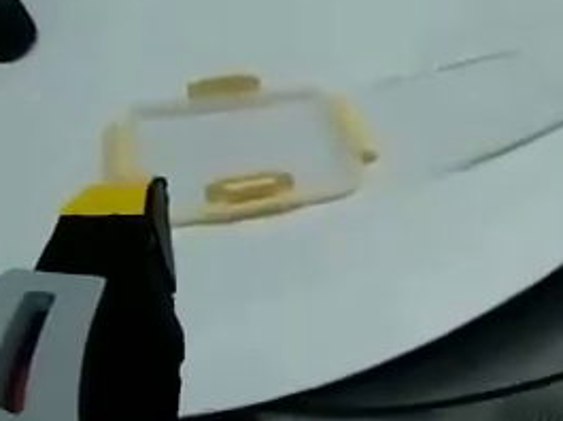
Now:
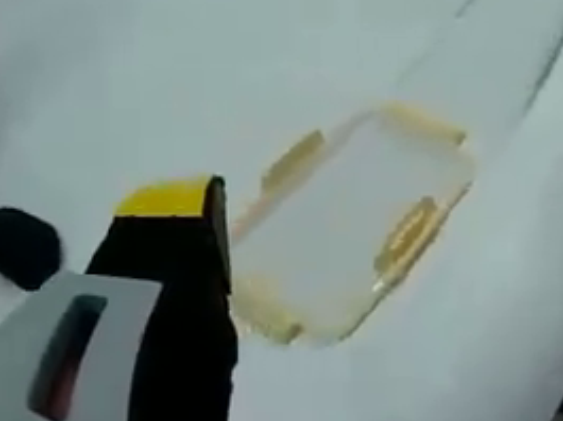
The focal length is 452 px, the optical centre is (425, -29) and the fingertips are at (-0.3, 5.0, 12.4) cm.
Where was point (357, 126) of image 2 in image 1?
[297, 99]
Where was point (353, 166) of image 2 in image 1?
[270, 123]
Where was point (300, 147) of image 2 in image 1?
[232, 80]
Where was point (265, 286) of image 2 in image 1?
[136, 158]
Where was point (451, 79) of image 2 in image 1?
[405, 110]
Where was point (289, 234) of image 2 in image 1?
[182, 137]
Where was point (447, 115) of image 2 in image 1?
[374, 135]
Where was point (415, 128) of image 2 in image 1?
[339, 128]
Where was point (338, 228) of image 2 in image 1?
[217, 157]
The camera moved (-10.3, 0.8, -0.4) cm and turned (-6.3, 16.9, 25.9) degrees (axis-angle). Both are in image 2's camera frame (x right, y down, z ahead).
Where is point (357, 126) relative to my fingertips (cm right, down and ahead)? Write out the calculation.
Match in image 1: (297, 99)
Lens distortion: small
Without the rotation = (297, 99) rotated by (6.3, -16.9, -25.9) degrees = (215, 137)
Disparity in x = 215 − 357 = -142 px
Pixels from centre = 215 − 425 = -210 px
Depth = (focal length × move right − pixels from centre × move ahead) / disparity = (452 × (-10.3) − (-210) × (-0.4)) / (-142) = (-4655.6 − 84) / (-142) = -4739.6 / (-142) = 33.4 cm
Right of the camera ≈ -5.3 cm
Down from the camera ≈ 12.0 cm
Offset = (right, down, depth) − fingertips = (-5.3, 12.0, 33.4) − (-0.3, 5.0, 12.4) = (-5.0, 7.0, 21.0) cm
Between the fingers? no
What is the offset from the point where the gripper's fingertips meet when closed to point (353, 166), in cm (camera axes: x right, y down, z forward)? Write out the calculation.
Match in image 1: (270, 123)
Lens distortion: noticeable, but triangulation still works here
Without the rotation = (270, 123) rotated by (6.3, -16.9, -25.9) degrees = (199, 174)
Disparity in x = 199 − 353 = -154 px
Pixels from centre = 199 − 425 = -226 px
Depth = (focal length × move right − pixels from centre × move ahead) / disparity = (452 × (-10.3) − (-226) × (-0.4)) / (-154) = (-4655.6 − 90.4) / (-154) = -4746 / (-154) = 30.8 cm
Right of the camera ≈ -5.3 cm
Down from the camera ≈ 14.4 cm
Offset = (right, down, depth) − fingertips = (-5.3, 14.4, 30.8) − (-0.3, 5.0, 12.4) = (-5.0, 9.4, 18.4) cm
Between the fingers? no
